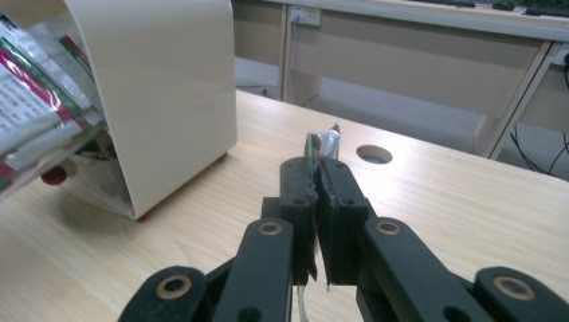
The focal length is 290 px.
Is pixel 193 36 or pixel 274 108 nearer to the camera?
pixel 193 36

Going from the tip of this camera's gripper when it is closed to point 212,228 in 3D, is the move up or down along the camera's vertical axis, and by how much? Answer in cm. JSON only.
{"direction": "down", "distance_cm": 5.7}

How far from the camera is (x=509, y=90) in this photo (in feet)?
4.050

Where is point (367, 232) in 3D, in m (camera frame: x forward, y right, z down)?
(0.070, 0.020, 0.017)

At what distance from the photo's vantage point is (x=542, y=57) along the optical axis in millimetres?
1129

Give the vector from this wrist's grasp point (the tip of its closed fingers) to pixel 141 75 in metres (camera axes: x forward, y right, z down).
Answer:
(0.100, -0.113, -0.069)

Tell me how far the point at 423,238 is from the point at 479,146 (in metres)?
1.505

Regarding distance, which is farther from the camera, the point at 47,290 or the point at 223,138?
the point at 223,138

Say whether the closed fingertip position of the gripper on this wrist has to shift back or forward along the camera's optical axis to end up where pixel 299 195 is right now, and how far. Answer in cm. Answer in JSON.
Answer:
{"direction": "back", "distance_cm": 2.6}

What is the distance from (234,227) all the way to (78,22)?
7.62 inches

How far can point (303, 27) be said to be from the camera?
1.500 metres

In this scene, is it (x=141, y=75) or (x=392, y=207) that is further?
(x=392, y=207)

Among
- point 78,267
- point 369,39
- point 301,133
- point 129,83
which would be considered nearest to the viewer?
point 129,83

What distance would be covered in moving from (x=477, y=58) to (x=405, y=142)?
1.101m

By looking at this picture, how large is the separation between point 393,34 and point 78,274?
145.0 cm

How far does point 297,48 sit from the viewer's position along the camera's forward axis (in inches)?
61.98

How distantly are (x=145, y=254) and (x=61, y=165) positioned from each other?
0.100 m

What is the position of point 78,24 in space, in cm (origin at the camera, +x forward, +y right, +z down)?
(16.7, -11.9, -7.9)

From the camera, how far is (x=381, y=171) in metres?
0.367

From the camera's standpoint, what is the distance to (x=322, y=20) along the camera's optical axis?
1439 mm

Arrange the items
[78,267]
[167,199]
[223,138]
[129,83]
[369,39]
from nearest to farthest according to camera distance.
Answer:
1. [129,83]
2. [78,267]
3. [167,199]
4. [223,138]
5. [369,39]

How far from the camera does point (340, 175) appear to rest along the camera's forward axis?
0.095 m

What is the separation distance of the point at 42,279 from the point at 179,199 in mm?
123

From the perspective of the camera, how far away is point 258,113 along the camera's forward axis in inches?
19.01

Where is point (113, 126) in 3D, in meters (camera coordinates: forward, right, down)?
(0.206, -0.121, -0.024)

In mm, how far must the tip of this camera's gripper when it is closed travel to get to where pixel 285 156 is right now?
270

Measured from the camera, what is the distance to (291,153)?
387 mm
